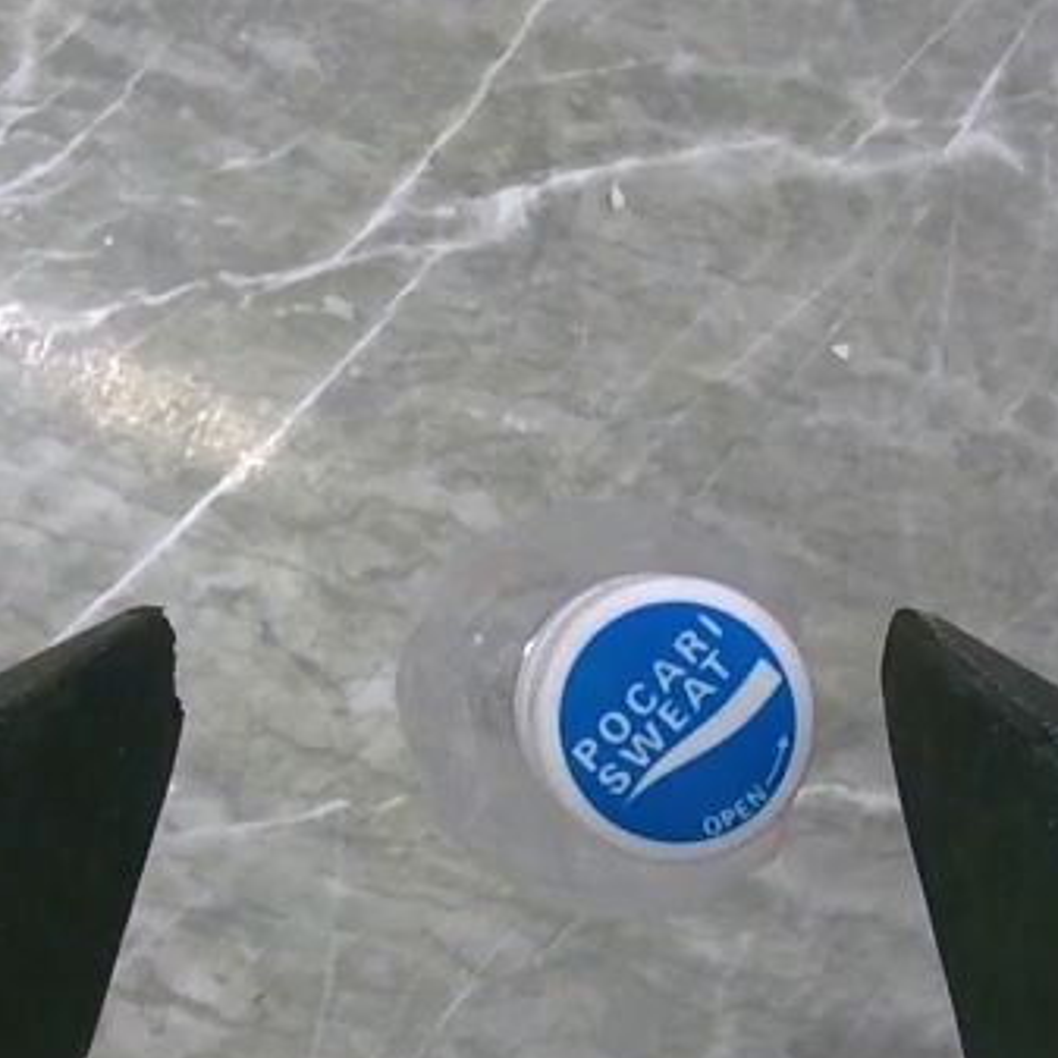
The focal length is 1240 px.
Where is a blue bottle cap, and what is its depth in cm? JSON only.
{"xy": [660, 707], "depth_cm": 11.3}
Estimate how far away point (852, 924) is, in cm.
33.1
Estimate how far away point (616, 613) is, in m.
0.113
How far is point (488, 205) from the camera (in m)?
0.347
